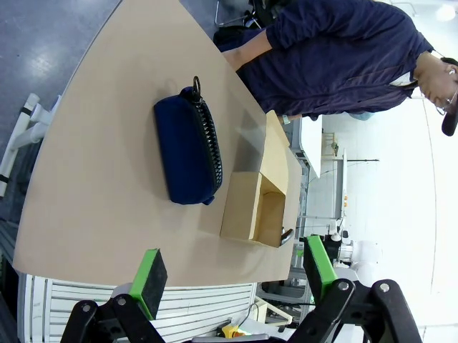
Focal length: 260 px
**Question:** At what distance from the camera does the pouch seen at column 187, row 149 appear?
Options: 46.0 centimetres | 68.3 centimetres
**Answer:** 46.0 centimetres

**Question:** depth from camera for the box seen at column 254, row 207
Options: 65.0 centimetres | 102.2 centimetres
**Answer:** 65.0 centimetres

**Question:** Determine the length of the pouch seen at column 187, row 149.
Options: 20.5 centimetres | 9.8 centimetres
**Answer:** 20.5 centimetres

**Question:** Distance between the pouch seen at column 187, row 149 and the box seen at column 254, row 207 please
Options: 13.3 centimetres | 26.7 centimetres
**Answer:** 26.7 centimetres

